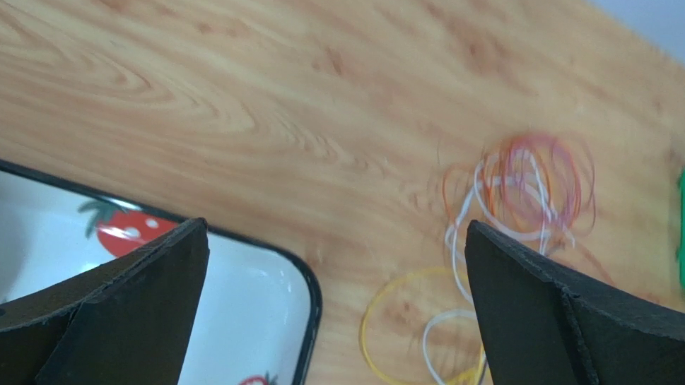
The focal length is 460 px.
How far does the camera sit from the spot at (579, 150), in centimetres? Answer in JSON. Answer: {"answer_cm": 51}
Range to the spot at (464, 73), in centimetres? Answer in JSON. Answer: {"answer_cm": 46}
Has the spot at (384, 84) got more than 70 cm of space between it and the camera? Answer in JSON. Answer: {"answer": false}
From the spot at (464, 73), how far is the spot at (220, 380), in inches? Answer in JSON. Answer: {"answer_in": 14}
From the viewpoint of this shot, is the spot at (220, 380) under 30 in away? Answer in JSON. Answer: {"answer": true}
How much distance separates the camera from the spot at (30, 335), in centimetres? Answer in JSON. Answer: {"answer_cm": 6}
